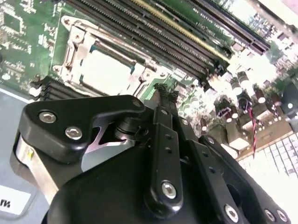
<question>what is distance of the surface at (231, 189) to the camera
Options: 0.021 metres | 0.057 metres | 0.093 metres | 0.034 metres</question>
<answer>0.093 metres</answer>
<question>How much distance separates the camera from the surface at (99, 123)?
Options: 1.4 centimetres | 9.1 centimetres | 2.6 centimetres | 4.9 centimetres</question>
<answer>9.1 centimetres</answer>
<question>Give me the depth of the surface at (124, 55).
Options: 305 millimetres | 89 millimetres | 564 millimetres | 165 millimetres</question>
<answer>165 millimetres</answer>
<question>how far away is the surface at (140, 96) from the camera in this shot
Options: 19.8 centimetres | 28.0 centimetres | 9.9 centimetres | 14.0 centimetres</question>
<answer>19.8 centimetres</answer>
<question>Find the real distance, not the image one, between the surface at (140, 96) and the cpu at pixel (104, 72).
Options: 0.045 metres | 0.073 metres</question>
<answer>0.045 metres</answer>
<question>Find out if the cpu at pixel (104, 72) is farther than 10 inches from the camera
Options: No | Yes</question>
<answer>No</answer>
